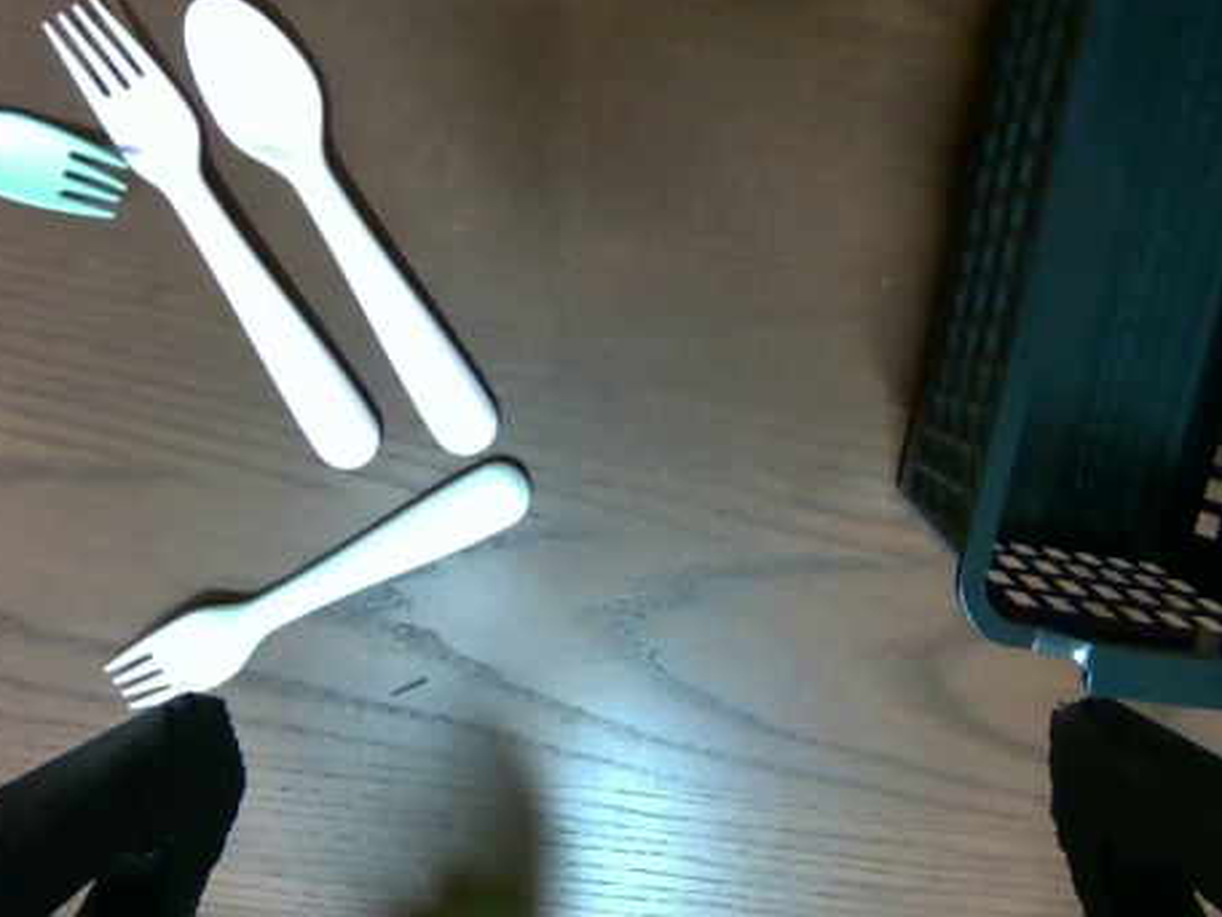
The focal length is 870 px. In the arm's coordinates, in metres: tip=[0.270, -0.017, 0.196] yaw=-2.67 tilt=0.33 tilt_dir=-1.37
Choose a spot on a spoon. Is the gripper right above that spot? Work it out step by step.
Spoon: at (258, 84)
Going straight down, the gripper lands at: (571, 451)
Error right in the picture ≈ -0.099 m
Error up in the picture ≈ 0.117 m
Picture right, in the arm's axes = (cos(yaw), sin(yaw)) = (cos(-2.67), sin(-2.67)) = (-0.891, -0.454)
Picture up, in the arm's axes = (-sin(yaw), cos(yaw)) = (0.454, -0.891)
Move = error right × picture right + error up × picture up = -0.099 × (-0.891, -0.454) + 0.117 × (0.454, -0.891) = (0.141, -0.059) m
Target = tip + move = (0.270, -0.017) + (0.141, -0.059) = (0.411, -0.076) m
Distance to move = √(0.141² + (-0.059)²) = 0.153 m
Lined up (within 0.02 m)? 0.153 ≥ 0.02, so no
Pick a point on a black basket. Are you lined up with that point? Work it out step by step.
Black basket: at (1204, 357)
Going straight down, the gripper lands at: (571, 451)
Error right in the picture ≈ 0.223 m
Error up in the picture ≈ 0.035 m
Picture right, in the arm's axes = (cos(yaw), sin(yaw)) = (cos(-2.67), sin(-2.67)) = (-0.891, -0.454)
Picture up, in the arm's axes = (-sin(yaw), cos(yaw)) = (0.454, -0.891)
Move = error right × picture right + error up × picture up = 0.223 × (-0.891, -0.454) + 0.035 × (0.454, -0.891) = (-0.183, -0.132) m
Target = tip + move = (0.270, -0.017) + (-0.183, -0.132) = (0.087, -0.149) m
Distance to move = √((-0.183)² + (-0.132)²) = 0.226 m
Lined up (within 0.02 m)? 0.226 ≥ 0.02, so no
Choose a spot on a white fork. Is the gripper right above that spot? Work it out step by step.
White fork: at (127, 87)
Going straight down, the gripper lands at: (571, 451)
Error right in the picture ≈ -0.139 m
Error up in the picture ≈ 0.116 m
Picture right, in the arm's axes = (cos(yaw), sin(yaw)) = (cos(-2.67), sin(-2.67)) = (-0.891, -0.454)
Picture up, in the arm's axes = (-sin(yaw), cos(yaw)) = (0.454, -0.891)
Move = error right × picture right + error up × picture up = -0.139 × (-0.891, -0.454) + 0.116 × (0.454, -0.891) = (0.177, -0.040) m
Target = tip + move = (0.270, -0.017) + (0.177, -0.040) = (0.447, -0.057) m
Distance to move = √(0.177² + (-0.040)²) = 0.181 m
Lined up (within 0.02 m)? 0.181 ≥ 0.02, so no
